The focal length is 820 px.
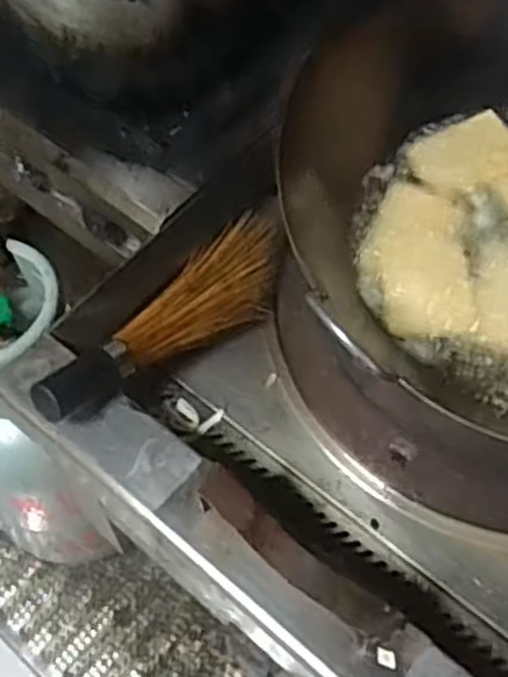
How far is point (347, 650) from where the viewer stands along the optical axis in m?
0.637

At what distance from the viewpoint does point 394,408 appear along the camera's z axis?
2.413 ft

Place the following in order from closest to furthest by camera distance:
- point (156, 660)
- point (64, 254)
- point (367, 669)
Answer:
point (367, 669)
point (156, 660)
point (64, 254)

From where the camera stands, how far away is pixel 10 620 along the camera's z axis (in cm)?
142.4

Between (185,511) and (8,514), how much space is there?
2.608ft

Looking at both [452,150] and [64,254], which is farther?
[64,254]

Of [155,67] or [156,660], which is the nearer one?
[155,67]

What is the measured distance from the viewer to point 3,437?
1.134 m

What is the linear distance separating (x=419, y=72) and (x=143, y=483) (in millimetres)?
482

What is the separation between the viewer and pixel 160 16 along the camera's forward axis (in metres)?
0.872

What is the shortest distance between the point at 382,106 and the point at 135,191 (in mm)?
298

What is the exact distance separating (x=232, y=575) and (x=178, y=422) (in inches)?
7.38

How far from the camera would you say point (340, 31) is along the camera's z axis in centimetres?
76.8

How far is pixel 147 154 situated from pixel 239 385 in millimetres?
313

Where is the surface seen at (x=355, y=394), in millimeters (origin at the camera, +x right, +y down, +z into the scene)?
(92, 52, 759)

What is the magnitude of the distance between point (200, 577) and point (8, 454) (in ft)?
1.789

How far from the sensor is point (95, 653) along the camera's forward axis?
140.1cm

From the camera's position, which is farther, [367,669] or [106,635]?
[106,635]

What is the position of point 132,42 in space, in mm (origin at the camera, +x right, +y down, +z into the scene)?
(-132, -317, 882)

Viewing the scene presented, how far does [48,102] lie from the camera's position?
0.940 metres

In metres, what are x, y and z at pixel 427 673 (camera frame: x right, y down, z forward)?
(0.133, 0.259, 0.635)

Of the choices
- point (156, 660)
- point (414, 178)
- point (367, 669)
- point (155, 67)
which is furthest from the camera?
point (156, 660)

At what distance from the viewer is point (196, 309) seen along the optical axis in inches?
31.98
